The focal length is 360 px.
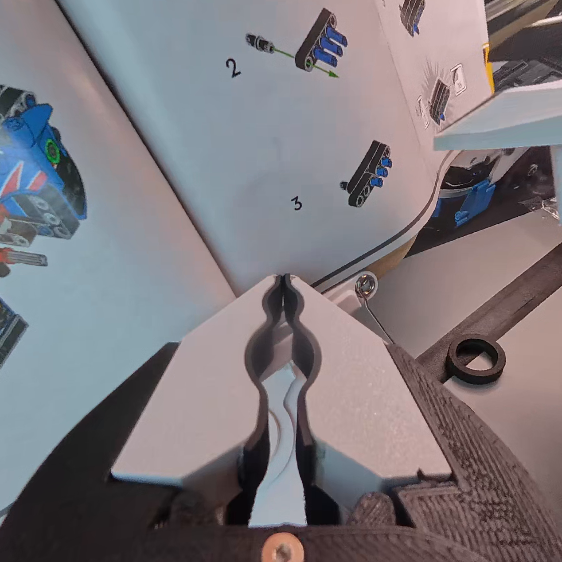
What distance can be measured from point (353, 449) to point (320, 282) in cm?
10.0

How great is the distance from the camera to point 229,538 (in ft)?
0.160

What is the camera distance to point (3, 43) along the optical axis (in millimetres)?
106

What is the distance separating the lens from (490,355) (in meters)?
0.294

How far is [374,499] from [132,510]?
1.59 inches

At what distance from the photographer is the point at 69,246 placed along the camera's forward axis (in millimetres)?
119

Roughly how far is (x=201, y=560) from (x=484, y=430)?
5.8 centimetres

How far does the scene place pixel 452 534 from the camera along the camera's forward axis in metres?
0.052

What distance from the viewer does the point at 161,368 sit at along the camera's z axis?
0.283 ft

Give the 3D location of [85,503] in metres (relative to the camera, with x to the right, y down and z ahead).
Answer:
(-0.033, 0.038, 0.057)

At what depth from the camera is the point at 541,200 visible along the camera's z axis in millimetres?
384

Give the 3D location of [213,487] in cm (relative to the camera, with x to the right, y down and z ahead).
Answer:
(-1.3, 4.0, 6.4)

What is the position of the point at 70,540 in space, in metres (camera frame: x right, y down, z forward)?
(-0.032, 0.041, 0.052)

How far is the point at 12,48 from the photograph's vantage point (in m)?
0.107

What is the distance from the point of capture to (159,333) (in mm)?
136
